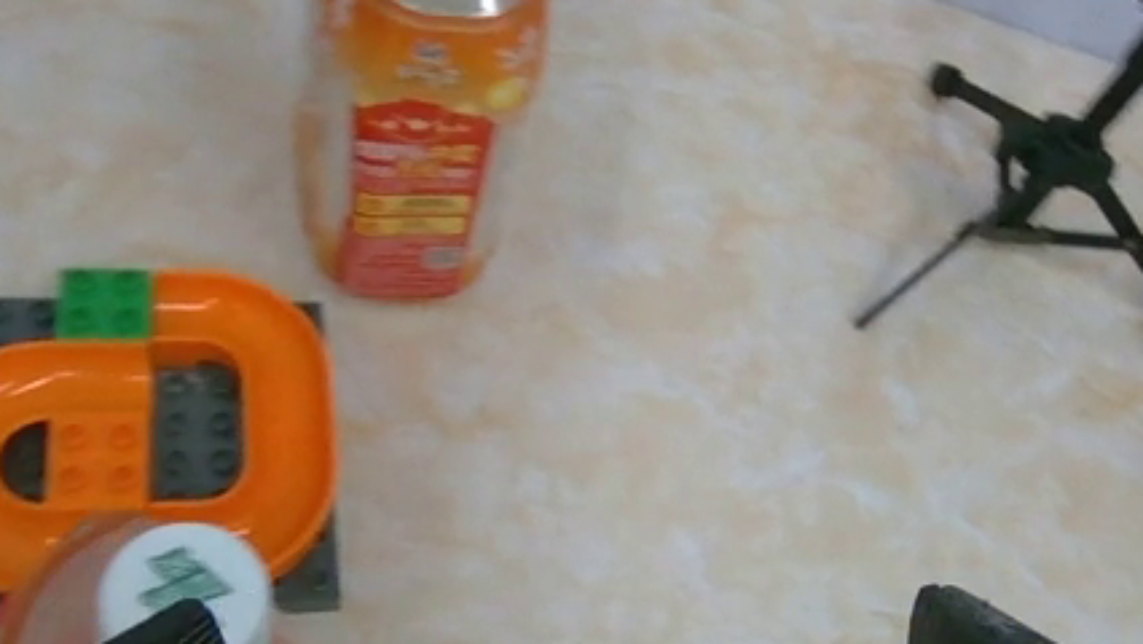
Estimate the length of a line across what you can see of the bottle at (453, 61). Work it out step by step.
True size: about 7.4 cm
Opposite edges: (311, 48), (538, 69)
Size in the image = sqrt((538 - 311)^2 + (69 - 48)^2) = 228 px
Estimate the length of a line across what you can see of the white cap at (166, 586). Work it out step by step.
True size: about 3.0 cm
Opposite edges: (109, 564), (269, 625)
Size in the image = sqrt((269 - 109)^2 + (625 - 564)^2) = 171 px
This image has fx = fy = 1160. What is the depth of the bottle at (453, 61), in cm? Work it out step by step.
Distance from the camera = focal length * true size / size in the image = 1160 * 7.4 / 228 = 37.6 cm
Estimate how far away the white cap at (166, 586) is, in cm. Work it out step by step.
Distance from the camera = focal length * true size / size in the image = 1160 * 3.0 / 171 = 20.4 cm
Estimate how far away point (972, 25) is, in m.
0.666
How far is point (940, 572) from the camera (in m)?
0.483
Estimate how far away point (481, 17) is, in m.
0.357
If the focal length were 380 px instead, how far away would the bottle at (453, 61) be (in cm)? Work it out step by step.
Distance from the camera = focal length * true size / size in the image = 380 * 7.4 / 228 = 12.3 cm
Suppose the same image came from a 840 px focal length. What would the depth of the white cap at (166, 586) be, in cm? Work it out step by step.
Distance from the camera = focal length * true size / size in the image = 840 * 3.0 / 171 = 14.7 cm
